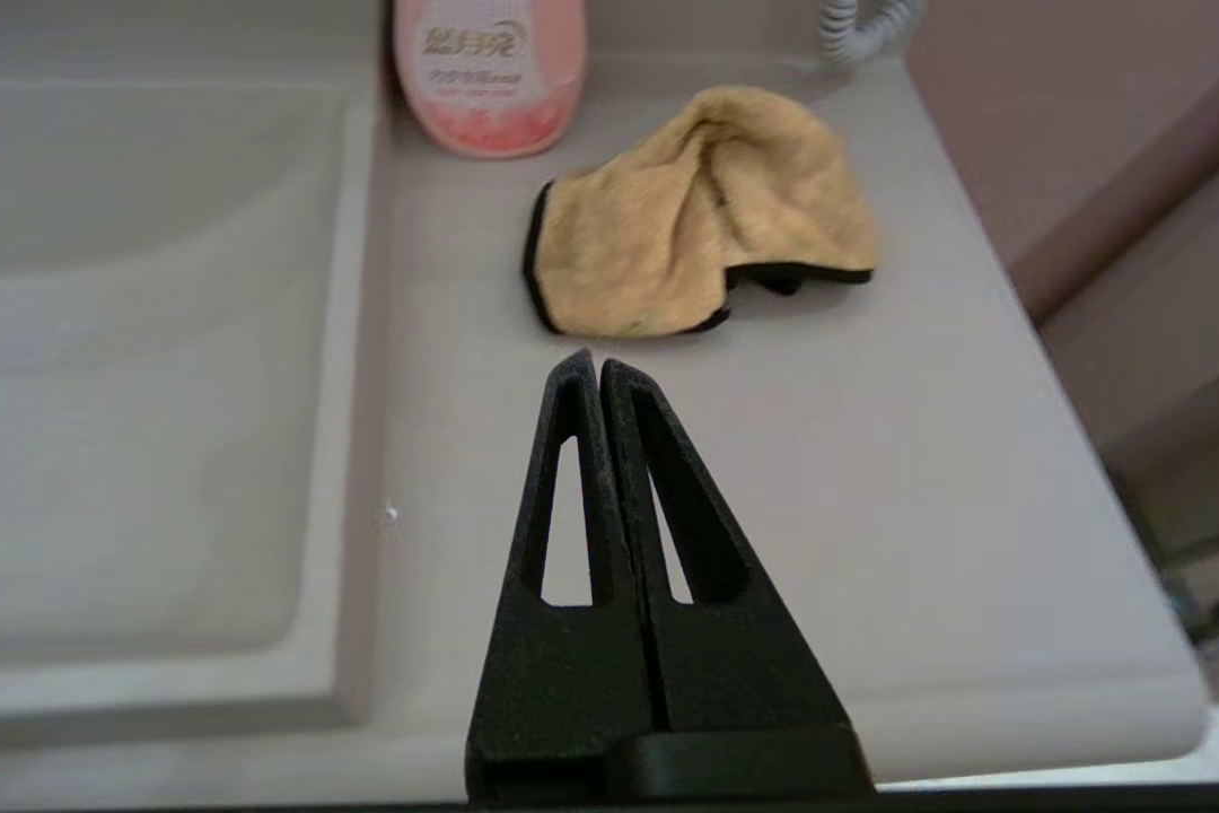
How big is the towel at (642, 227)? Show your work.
True size ≈ 17.4 cm
Edges: (525, 262), (849, 166)
Apparent size = √((849 - 525)² + (262 - 166)²) = 338 px
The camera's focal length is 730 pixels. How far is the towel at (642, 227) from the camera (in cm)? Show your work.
Distance from the camera = focal length × true size / apparent size = 730 × 17.4 / 338 = 37.6 cm
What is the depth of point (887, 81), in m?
0.49
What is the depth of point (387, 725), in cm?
27.6
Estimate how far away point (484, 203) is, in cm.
42.0
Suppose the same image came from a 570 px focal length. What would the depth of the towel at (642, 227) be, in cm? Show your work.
Distance from the camera = focal length × true size / apparent size = 570 × 17.4 / 338 = 29.3 cm
